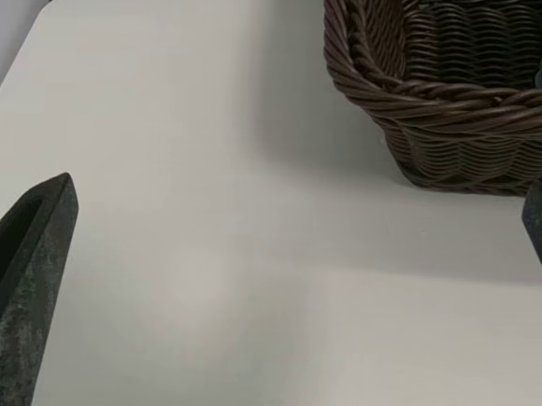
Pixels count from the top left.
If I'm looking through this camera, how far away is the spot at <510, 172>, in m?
~0.279 m
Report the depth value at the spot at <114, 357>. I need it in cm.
~27.8 cm
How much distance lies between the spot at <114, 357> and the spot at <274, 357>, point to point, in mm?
~75 mm
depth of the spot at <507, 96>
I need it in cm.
~21.3 cm
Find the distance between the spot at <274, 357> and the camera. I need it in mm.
~270 mm
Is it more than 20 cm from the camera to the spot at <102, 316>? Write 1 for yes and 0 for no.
1
